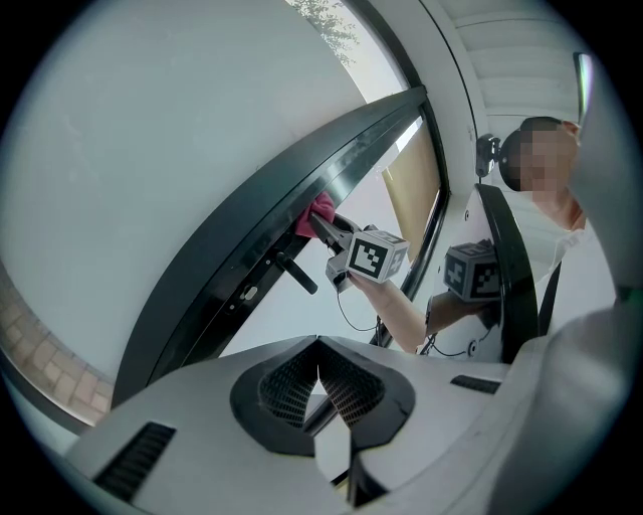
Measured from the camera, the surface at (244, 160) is 25.3 cm away.
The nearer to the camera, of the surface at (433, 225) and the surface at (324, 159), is the surface at (324, 159).
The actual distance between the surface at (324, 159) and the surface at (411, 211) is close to 76.0 cm.
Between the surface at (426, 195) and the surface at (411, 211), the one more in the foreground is the surface at (411, 211).
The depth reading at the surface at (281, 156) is 24.2 cm.
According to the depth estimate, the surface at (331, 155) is 30.5 cm from the camera.
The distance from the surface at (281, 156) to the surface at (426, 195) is 116.7 cm.
